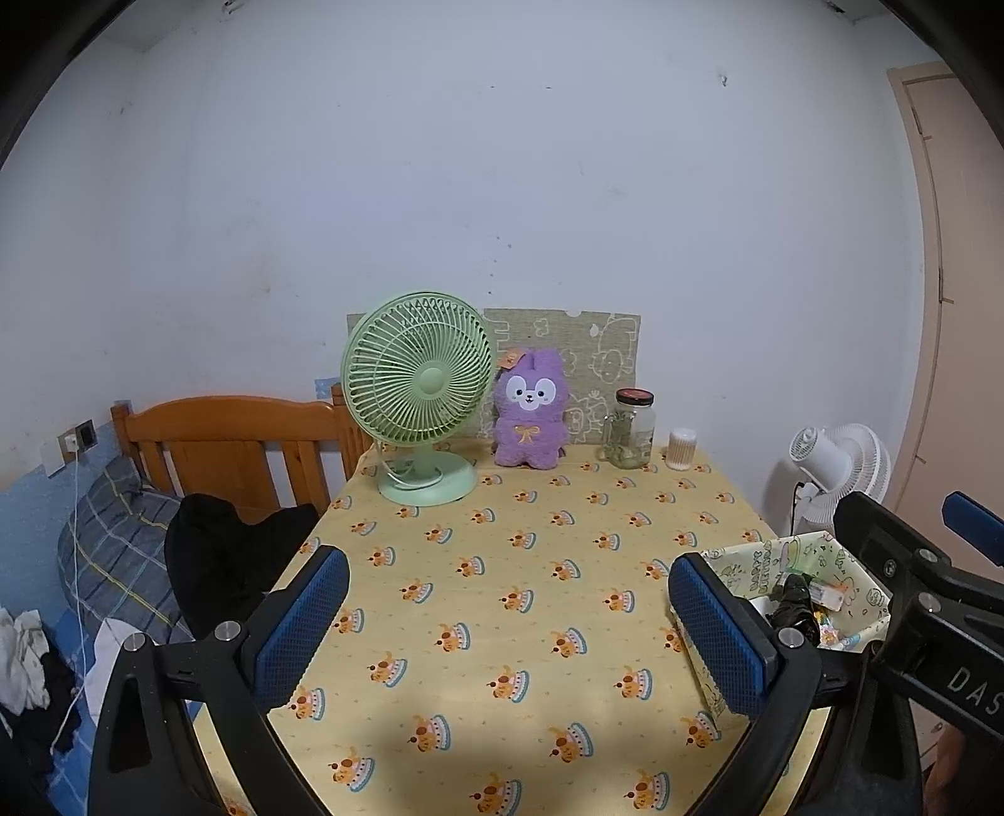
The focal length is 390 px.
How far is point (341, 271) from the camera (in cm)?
67.9
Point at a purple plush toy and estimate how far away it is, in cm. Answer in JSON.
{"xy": [531, 395], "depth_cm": 69.4}
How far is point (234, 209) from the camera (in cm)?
60.1
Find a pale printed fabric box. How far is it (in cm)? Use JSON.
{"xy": [751, 570], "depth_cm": 33.1}
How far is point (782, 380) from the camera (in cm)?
75.7
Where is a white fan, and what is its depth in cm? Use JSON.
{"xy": [834, 460], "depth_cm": 63.2}
